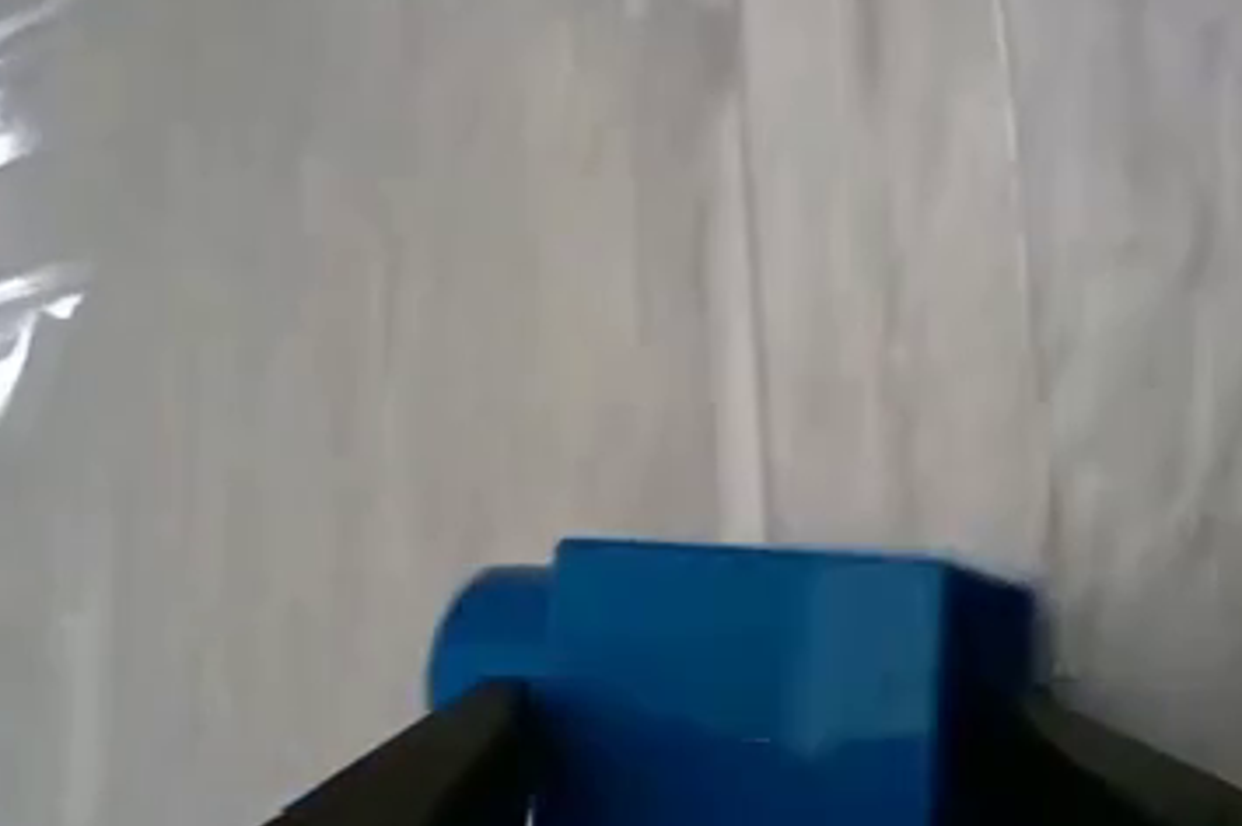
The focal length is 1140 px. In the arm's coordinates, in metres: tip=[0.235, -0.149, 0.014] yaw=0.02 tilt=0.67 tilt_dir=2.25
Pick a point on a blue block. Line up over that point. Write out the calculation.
Blue block: at (760, 810)
Where the gripper would land: (716, 738)
Offset right in the image ~ 0.006 m
Offset up in the image ~ -0.006 m
Image right, in the arm's axes = (cos(yaw), sin(yaw)) = (cos(0.02), sin(0.02)) = (1.000, 0.020)
Image up, in the arm's axes = (-sin(yaw), cos(yaw)) = (-0.020, 1.000)
Move = offset right * image right + offset up * image up = 0.006 * (1.000, 0.020) + (-0.006) * (-0.020, 1.000) = (0.006, -0.006) m
New position = tip + move = (0.235, -0.149) + (0.006, -0.006) = (0.241, -0.155) m
Distance to move = sqrt(0.006**2 + (-0.006)**2) = 0.008 m
Lined up before the move (within 0.02 m)? 0.008 < 0.02, so yes
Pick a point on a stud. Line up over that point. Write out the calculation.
Stud: at (495, 635)
Where the gripper would land: (716, 738)
Offset right in the image ~ -0.024 m
Offset up in the image ~ 0.010 m
Image right, in the arm's axes = (cos(yaw), sin(yaw)) = (cos(0.02), sin(0.02)) = (1.000, 0.020)
Image up, in the arm's axes = (-sin(yaw), cos(yaw)) = (-0.020, 1.000)
Move = offset right * image right + offset up * image up = -0.024 * (1.000, 0.020) + 0.010 * (-0.020, 1.000) = (-0.024, 0.010) m
New position = tip + move = (0.235, -0.149) + (-0.024, 0.010) = (0.211, -0.139) m
Distance to move = sqrt((-0.024)**2 + 0.010**2) = 0.026 m
Lined up before the move (within 0.02 m)? 0.026 >= 0.02, so no
